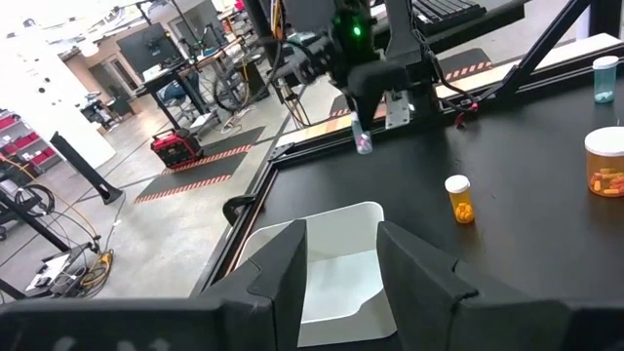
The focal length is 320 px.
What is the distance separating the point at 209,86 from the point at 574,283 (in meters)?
4.491

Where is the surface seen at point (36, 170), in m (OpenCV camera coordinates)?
(-3.850, -0.114, 4.320)

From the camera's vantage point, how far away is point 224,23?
4.266 metres

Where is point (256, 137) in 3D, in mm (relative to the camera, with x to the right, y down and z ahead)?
(-616, -431, 3372)

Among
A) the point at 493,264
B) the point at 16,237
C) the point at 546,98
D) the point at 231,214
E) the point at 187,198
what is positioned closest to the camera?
the point at 493,264

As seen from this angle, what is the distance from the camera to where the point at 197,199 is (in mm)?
2823

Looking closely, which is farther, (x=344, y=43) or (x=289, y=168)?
(x=289, y=168)

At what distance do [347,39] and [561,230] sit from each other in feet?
1.077

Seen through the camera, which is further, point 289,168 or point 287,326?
point 289,168

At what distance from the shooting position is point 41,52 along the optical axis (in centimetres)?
409.1

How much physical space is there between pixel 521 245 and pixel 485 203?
0.260 feet

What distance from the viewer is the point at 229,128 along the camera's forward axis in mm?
4082

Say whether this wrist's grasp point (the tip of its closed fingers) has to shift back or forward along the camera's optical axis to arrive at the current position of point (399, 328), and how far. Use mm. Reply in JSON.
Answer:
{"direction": "back", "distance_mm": 24}

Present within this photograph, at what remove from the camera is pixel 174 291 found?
1.950 m

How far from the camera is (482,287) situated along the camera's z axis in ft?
0.202

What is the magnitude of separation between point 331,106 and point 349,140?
237.4cm

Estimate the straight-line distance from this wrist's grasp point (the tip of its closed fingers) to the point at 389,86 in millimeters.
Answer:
280

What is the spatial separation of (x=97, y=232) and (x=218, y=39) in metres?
2.670

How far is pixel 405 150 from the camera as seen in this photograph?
23.70 inches

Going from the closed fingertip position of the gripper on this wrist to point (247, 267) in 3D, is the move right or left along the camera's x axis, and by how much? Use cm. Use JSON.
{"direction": "left", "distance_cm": 2.5}

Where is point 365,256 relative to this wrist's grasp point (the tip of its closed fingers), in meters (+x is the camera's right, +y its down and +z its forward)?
(0.059, 0.088, 0.320)

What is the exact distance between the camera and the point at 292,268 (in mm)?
73

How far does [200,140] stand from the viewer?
414.8 cm

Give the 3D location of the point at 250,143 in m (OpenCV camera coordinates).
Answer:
(-0.680, -0.364, 3.327)

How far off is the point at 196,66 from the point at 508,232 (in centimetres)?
411.5

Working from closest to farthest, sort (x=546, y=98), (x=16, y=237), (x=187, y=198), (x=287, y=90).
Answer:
(x=546, y=98) → (x=287, y=90) → (x=187, y=198) → (x=16, y=237)

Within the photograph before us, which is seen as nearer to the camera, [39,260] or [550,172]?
[550,172]
